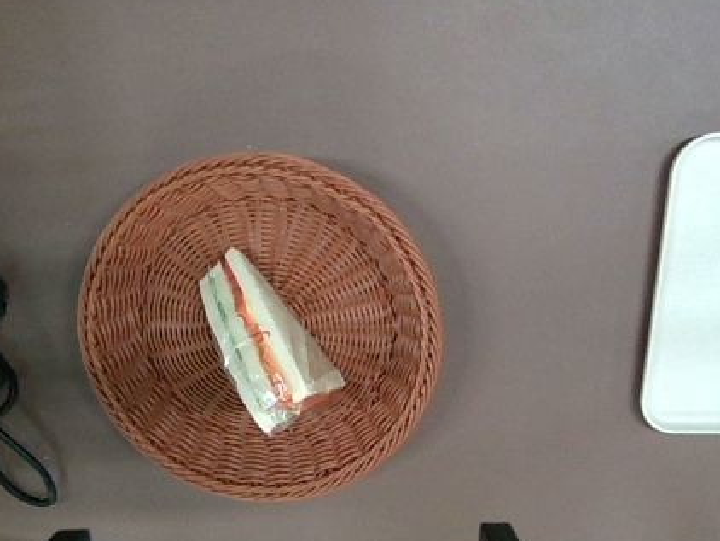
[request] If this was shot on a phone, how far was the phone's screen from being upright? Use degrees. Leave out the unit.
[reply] 77
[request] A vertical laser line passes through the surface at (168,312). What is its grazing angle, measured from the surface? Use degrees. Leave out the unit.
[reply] 87
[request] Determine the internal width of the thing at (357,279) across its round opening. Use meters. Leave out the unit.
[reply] 0.272
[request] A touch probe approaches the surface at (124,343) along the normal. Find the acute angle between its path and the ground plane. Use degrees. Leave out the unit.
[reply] 29
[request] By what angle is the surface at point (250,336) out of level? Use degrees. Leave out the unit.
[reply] 40
